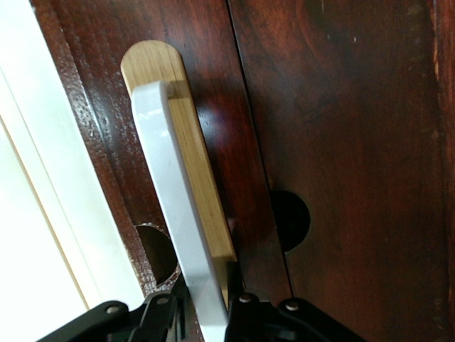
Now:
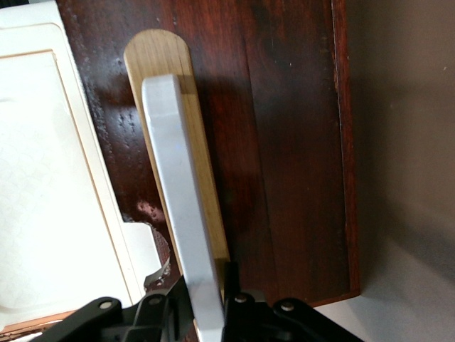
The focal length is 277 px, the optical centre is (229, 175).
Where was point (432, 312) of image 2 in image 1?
out of view
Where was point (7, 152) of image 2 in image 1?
out of view
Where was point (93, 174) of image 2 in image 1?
[59, 231]
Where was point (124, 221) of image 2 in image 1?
moved
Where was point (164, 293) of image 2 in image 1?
on the gripper
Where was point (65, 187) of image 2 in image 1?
[23, 249]
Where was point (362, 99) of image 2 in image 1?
out of view
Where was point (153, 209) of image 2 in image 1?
moved
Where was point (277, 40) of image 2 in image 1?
[331, 0]
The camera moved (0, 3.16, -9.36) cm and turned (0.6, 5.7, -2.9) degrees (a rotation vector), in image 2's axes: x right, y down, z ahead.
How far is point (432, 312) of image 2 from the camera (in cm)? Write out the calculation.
In image 1: out of view, so can't triangulate
Depth ≈ 20.0 cm
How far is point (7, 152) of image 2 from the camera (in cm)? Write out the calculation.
In image 1: out of view, so can't triangulate
Depth ≈ 24.6 cm
